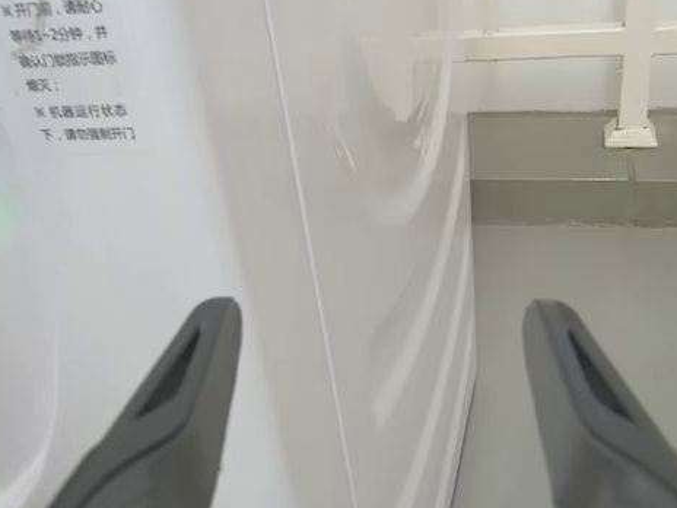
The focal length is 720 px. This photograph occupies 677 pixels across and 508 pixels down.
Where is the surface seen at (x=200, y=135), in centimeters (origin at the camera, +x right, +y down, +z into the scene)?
(-3.7, -3.2, 19.4)

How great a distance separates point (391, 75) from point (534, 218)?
77.5 centimetres

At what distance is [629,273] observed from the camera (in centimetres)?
95.4

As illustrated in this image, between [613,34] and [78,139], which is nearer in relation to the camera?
[78,139]

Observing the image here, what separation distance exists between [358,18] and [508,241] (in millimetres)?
798

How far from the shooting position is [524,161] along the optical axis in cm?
112.7

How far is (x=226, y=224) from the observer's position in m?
0.208

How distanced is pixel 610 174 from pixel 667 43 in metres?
0.222

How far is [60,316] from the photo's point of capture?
0.241 m

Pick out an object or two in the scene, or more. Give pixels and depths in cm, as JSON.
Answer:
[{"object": "white railing", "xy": [644, 29], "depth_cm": 106.4}]

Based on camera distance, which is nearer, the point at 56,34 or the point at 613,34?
the point at 56,34

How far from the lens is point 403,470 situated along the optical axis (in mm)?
436

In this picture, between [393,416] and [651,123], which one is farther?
[651,123]

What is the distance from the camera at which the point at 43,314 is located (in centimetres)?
27.1

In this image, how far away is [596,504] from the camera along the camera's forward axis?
79 millimetres

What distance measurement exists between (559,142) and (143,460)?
3.865 feet

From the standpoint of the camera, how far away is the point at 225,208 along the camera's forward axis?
206 millimetres

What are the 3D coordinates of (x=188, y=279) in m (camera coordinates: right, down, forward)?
(-0.046, 0.008, 0.217)
